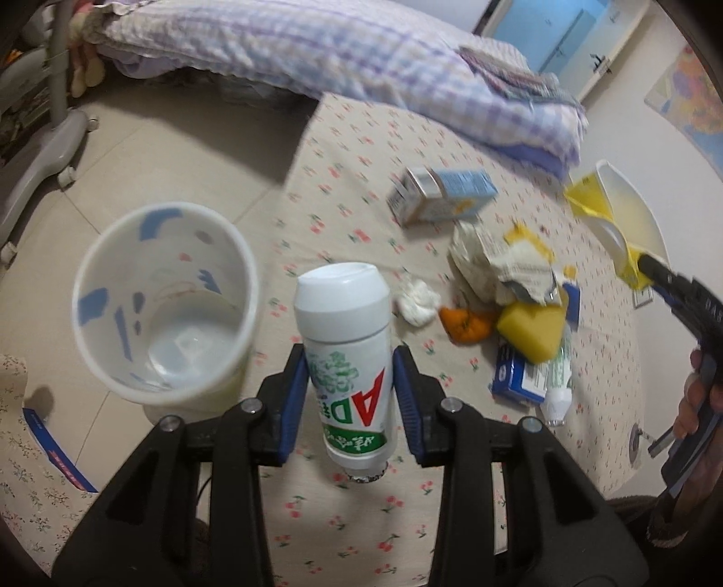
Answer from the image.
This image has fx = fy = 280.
depth excess of pixel column 404, row 139 over the blue box located at column 519, row 374 ... 0.134 meters
the blue carton located at column 443, row 193 z distance from camera ... 0.230 meters
depth to pixel column 437, row 426 ... 0.070 meters
distance camera to the yellow sponge located at column 533, row 328 ... 0.190 meters
additional distance the white bin located at column 167, row 303 beyond the tissue located at column 417, row 300 ... 0.126 meters
the white AD bottle located at column 345, row 352 depth estimate ... 0.093 meters
distance the blue carton located at column 443, row 193 to the orange peel located at column 464, row 322 ... 0.114 meters
